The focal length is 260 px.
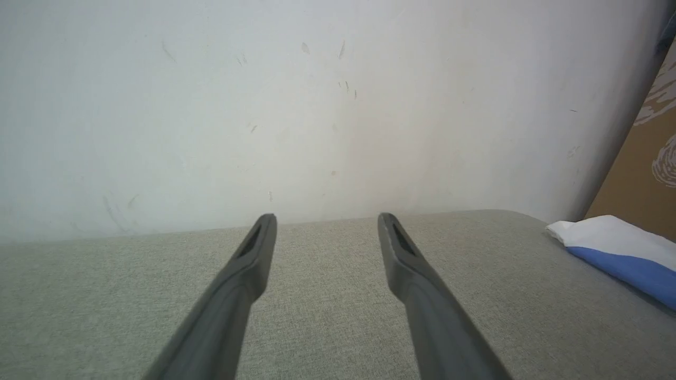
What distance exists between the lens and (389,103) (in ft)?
1.615

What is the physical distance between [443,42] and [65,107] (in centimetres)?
61.6

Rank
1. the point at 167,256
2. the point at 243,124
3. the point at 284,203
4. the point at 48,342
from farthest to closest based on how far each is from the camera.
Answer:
the point at 284,203
the point at 243,124
the point at 167,256
the point at 48,342

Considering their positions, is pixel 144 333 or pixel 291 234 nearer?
pixel 144 333

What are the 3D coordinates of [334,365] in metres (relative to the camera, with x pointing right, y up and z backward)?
(0.000, -0.127, -0.180)

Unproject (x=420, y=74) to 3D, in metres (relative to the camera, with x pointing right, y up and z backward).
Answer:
(0.164, 0.210, -0.489)

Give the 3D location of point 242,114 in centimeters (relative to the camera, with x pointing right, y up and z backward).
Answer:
(-15.0, 11.5, -42.1)

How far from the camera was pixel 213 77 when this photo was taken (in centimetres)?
38.8

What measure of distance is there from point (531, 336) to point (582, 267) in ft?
0.722

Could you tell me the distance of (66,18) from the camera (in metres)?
0.308

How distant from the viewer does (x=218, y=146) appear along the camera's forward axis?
1.410ft

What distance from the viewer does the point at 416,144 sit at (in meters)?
0.549

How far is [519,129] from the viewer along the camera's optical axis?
627 mm

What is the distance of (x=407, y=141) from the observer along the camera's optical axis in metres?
0.540

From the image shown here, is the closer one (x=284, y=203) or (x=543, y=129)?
(x=284, y=203)

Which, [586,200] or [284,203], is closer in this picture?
[284,203]

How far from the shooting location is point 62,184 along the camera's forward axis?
0.378 metres

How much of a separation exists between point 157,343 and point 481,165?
0.687 meters

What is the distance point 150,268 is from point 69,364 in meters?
0.106

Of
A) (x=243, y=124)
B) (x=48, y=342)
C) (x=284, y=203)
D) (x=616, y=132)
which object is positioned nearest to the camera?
(x=48, y=342)

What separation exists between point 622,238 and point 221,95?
2.140 feet

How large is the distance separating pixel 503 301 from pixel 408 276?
258 mm

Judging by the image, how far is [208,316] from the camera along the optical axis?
6.2 centimetres
